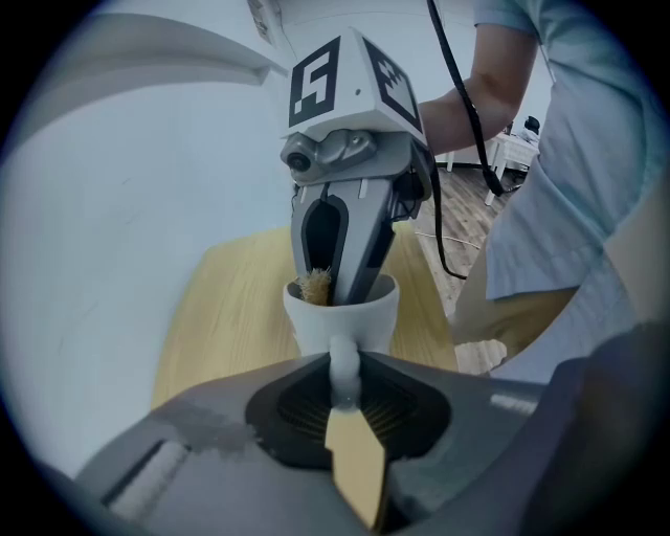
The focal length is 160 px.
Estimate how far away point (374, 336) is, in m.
0.112
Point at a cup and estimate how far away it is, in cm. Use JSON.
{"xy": [341, 312], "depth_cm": 10.7}
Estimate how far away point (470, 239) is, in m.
0.951
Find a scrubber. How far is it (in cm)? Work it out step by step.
Pixel: (314, 285)
Endpoints: (299, 287), (330, 287)
Apparent size = 330 - 299 = 31 px
Real size ~ 2.1 cm
Distance = focal length * real size / apparent size = 160 * 2.1 / 31 = 10.8 cm
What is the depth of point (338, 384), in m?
0.083
